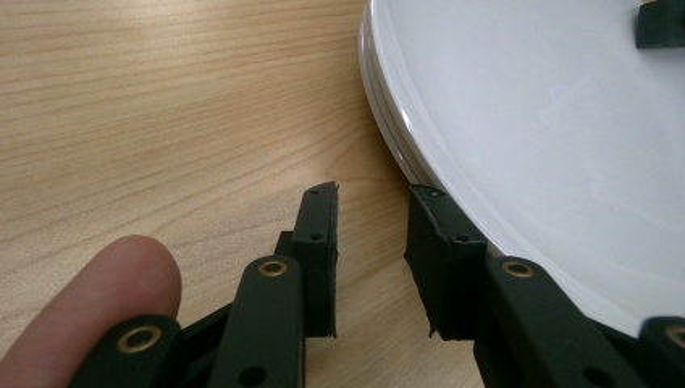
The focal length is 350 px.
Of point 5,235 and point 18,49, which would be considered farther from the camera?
point 18,49

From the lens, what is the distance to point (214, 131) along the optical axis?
0.384 feet

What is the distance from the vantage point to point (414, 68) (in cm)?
13.2

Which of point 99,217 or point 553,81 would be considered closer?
point 99,217

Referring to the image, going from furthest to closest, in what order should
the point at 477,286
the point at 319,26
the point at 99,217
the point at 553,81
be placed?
the point at 553,81, the point at 319,26, the point at 99,217, the point at 477,286

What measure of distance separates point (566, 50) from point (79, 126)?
233 mm

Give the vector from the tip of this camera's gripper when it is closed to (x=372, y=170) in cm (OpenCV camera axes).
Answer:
(0.2, -1.6, 1.9)

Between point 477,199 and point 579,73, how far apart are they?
0.151m

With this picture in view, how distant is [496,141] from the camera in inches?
5.73

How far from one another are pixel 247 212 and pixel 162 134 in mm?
37

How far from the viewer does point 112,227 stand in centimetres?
9.4

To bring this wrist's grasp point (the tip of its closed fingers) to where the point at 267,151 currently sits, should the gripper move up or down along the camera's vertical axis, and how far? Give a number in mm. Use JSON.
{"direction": "up", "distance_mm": 22}

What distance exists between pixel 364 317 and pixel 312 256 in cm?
5.0

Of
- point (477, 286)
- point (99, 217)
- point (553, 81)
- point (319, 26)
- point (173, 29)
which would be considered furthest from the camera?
point (553, 81)

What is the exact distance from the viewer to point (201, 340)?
0.187 feet

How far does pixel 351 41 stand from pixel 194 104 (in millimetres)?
80

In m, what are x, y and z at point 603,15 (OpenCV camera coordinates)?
(0.147, -0.101, 0.196)

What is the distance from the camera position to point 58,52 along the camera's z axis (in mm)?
111

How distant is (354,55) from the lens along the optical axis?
0.516 ft

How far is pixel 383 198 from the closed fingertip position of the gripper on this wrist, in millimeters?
17

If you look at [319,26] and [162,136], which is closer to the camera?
[162,136]

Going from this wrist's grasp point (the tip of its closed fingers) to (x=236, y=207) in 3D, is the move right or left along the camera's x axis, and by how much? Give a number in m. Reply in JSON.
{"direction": "left", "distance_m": 0.042}

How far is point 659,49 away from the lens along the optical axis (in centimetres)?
19.5

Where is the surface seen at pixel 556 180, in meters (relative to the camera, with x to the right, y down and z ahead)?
(0.092, -0.006, 0.149)

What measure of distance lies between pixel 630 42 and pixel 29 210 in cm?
28.1

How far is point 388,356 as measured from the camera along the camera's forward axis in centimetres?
10.4

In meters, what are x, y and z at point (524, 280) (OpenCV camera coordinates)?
(0.034, 0.016, 0.065)
